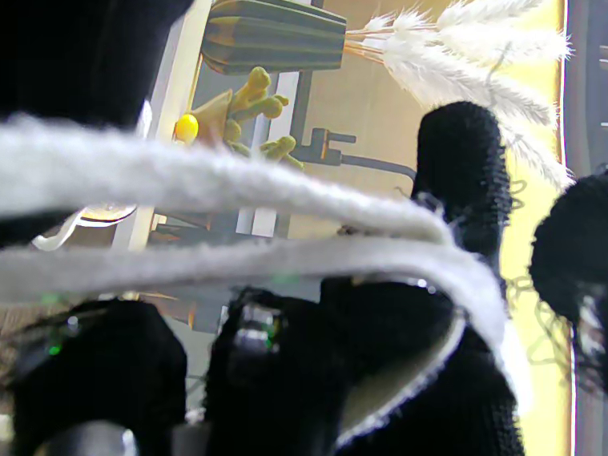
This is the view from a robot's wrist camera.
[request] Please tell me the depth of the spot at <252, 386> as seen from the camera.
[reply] Roughly 3.0in.
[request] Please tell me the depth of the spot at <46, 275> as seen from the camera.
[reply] Roughly 3.5in.
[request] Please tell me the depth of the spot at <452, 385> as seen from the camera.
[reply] Roughly 3.6in.
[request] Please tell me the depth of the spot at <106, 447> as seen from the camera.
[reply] Roughly 2.5in.
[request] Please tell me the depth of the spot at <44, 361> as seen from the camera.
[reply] Roughly 2.9in.
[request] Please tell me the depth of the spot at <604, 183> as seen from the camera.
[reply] Roughly 3.5in.
